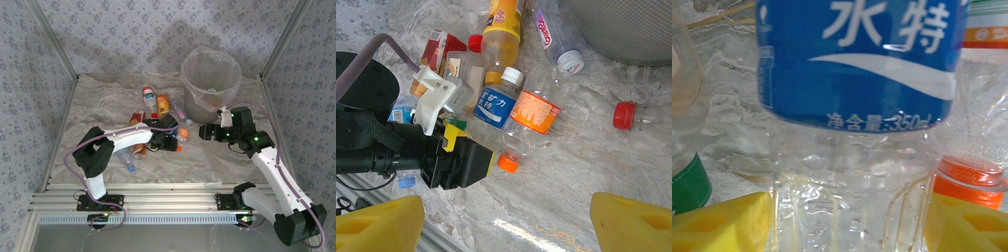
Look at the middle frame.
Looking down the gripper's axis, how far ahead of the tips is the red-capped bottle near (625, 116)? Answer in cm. 12.7 cm
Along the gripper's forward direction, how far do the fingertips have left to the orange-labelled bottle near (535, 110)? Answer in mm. 171 mm
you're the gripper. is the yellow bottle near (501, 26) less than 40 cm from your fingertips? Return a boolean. true
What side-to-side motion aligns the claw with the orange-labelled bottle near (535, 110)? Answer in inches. right: 1.5 in
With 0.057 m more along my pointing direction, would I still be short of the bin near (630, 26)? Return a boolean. true
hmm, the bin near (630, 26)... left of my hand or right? right
